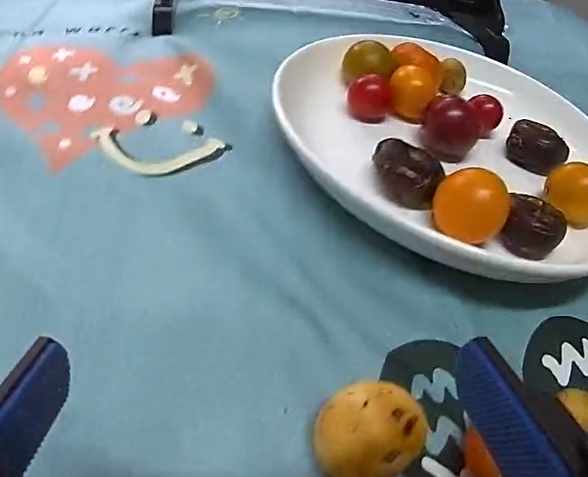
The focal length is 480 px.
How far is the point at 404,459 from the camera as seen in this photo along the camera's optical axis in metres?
0.146

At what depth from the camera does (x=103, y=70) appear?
30.2cm

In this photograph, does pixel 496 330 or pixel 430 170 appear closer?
pixel 496 330

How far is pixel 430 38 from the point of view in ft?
1.497

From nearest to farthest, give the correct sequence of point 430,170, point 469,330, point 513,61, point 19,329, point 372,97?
point 19,329 → point 469,330 → point 430,170 → point 372,97 → point 513,61

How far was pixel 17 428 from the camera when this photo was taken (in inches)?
3.13

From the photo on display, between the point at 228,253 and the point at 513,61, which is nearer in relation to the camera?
the point at 228,253

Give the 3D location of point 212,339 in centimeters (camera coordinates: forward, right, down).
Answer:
(18.9, -3.2, 4.1)

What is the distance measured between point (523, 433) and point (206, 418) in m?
0.117

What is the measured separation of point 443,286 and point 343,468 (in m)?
0.111

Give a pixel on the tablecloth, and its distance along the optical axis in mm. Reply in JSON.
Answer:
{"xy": [135, 286], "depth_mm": 199}

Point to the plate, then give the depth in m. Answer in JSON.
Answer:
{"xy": [448, 246], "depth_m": 0.196}

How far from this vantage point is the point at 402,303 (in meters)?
0.216

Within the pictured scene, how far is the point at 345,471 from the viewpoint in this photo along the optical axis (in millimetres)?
146

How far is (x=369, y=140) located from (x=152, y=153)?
134mm

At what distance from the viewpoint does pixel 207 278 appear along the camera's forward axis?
0.208 m

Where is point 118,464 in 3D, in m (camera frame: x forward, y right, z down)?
(0.147, -0.059, 0.080)

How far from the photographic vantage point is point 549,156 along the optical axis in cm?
29.1

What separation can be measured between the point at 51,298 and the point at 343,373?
0.125 metres
